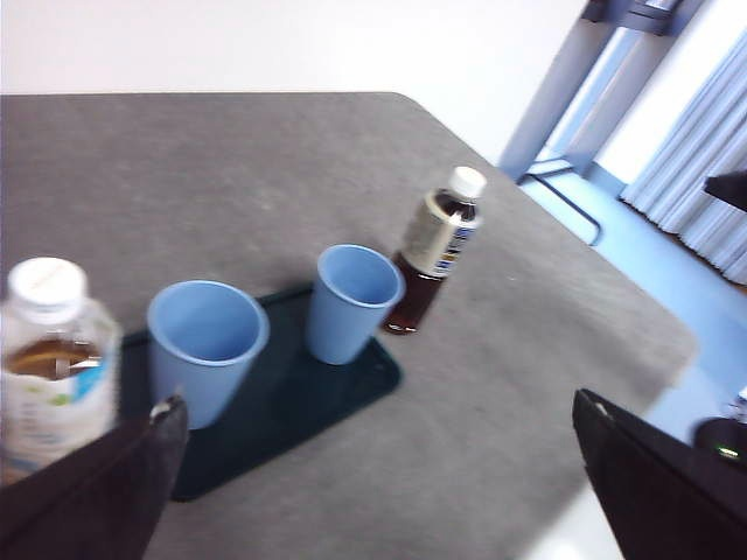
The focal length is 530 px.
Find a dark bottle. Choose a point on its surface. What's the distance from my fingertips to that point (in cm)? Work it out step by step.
Where the fingertips would meet: pixel (386, 408), depth ≈ 12.3 cm
Dark bottle: pixel (434, 245), depth ≈ 54.0 cm
Ahead = object depth - fingertip depth = 54.0 - 12.3 = 41.7 cm
Right of the fingertips ≈ 5.2 cm
Down from the fingertips ≈ -6.6 cm
Distance = sqrt(ahead^2 + right^2 + down^2) = sqrt(41.7^2 + 5.2^2 + (-6.6)^2) = 42.5 cm
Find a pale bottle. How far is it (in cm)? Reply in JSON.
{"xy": [47, 350], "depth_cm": 26.9}
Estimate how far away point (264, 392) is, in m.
0.504
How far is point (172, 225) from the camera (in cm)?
62.4
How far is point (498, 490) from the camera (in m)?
0.527
